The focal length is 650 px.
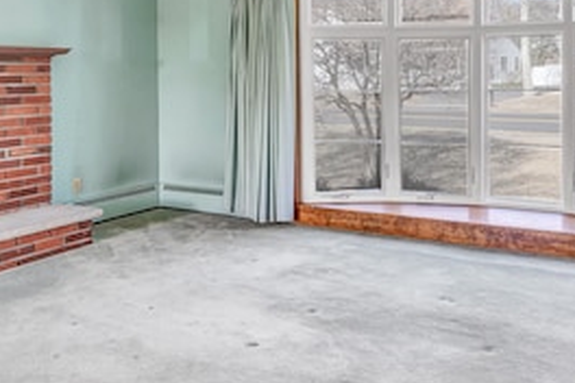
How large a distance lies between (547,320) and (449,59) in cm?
253

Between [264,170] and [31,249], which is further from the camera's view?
[264,170]

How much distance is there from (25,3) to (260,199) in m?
2.36

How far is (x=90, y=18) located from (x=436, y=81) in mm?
2932

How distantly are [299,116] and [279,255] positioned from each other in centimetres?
133

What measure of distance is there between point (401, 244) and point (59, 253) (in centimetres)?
242

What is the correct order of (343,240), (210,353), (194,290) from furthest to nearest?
(343,240) > (194,290) > (210,353)

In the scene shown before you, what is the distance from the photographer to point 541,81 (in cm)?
487

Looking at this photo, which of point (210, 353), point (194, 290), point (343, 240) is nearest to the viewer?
point (210, 353)

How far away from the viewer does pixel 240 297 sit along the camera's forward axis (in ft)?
12.7

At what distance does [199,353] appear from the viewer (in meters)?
3.17

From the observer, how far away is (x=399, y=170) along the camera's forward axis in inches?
216

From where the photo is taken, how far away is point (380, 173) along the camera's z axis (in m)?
5.54

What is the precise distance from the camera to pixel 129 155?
598 centimetres

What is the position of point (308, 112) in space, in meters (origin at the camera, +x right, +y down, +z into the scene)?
(0.19, -0.68, 5.48)

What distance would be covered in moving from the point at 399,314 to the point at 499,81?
2416 mm

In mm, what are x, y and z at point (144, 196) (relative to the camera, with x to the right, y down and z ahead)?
(-1274, 14, 6161)

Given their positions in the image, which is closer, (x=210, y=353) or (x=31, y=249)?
(x=210, y=353)

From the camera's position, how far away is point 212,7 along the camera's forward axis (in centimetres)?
571

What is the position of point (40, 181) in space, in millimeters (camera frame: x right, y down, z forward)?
(-1861, -109, 5217)

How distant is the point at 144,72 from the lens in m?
6.00

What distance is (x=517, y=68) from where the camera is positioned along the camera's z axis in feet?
16.3

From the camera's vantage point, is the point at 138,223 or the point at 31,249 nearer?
the point at 31,249
